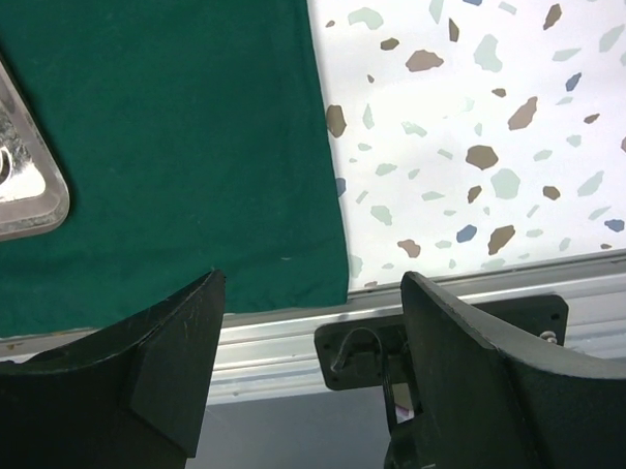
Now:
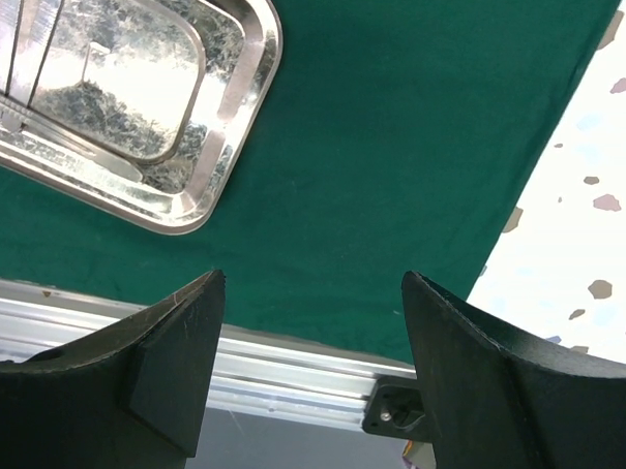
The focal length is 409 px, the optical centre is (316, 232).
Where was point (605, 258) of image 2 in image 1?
[463, 121]
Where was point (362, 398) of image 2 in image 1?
[313, 357]
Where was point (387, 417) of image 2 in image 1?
[342, 369]
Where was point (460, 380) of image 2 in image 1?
on the gripper
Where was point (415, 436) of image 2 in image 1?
[382, 380]
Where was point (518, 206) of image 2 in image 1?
[332, 103]
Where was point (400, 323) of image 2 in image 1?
[295, 268]
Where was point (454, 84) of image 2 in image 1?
[186, 11]
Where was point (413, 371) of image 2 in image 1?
[343, 313]
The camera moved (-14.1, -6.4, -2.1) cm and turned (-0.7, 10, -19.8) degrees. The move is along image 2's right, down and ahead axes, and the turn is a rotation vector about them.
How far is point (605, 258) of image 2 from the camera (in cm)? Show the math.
Match in image 1: (463, 121)
Lens distortion: small
Without the rotation = (463, 121) rotated by (0.7, -10, 19.8) degrees = (416, 163)
Shift in x = 416 - 605 = -189 px
Pixels from centre = 416 - 316 = 100 px
Depth = (focal length * move right - pixels from centre * move ahead) / shift = (409 * (-14.1) - 100 * (-2.1)) / (-189) = (-5766.9 - (-210)) / (-189) = -5556.9 / (-189) = 29.4 cm
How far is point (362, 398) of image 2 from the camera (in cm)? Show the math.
Match in image 1: (313, 357)
Lens distortion: small
Without the rotation = (313, 357) rotated by (0.7, -10, 19.8) degrees = (200, 334)
Shift in x = 200 - 362 = -162 px
Pixels from centre = 200 - 316 = -116 px
Depth = (focal length * move right - pixels from centre * move ahead) / shift = (409 * (-14.1) - (-116) * (-2.1)) / (-162) = (-5766.9 - 243.6) / (-162) = -6010.5 / (-162) = 37.1 cm
